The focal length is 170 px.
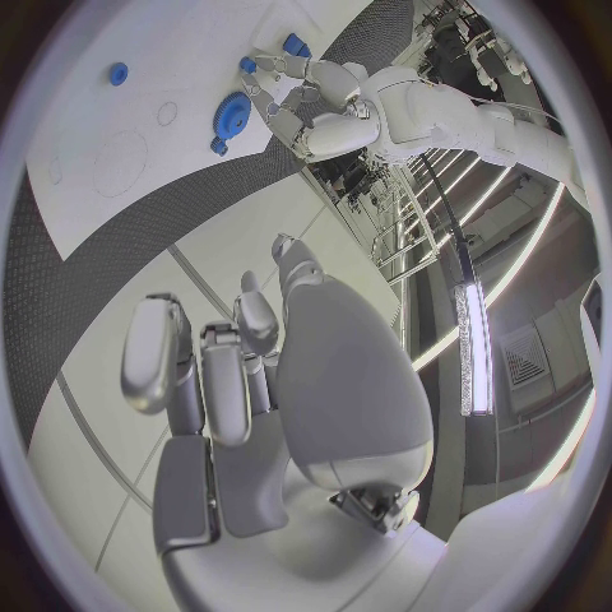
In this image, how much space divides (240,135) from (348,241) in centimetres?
99.2

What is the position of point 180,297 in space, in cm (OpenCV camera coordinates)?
(-67.6, -3.4, 82.8)

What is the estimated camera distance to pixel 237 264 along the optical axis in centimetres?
99.9

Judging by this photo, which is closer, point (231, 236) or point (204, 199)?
point (204, 199)

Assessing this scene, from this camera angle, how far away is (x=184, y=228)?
0.286m

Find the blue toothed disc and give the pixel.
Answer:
[233,115]

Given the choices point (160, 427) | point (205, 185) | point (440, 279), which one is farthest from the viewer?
point (440, 279)

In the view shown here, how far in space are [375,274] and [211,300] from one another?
1.090 m

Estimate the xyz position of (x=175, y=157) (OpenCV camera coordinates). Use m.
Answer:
(-0.157, -0.149, 0.150)

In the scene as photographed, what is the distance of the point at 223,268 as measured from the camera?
967mm

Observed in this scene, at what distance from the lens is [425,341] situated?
6.213 ft

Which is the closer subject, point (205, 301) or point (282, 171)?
point (282, 171)

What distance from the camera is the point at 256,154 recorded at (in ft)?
1.005

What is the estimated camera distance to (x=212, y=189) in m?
0.277

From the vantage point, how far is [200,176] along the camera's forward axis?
222mm

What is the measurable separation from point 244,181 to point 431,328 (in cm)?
245.3

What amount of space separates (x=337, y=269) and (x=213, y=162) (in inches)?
38.19

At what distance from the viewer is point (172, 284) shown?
810mm
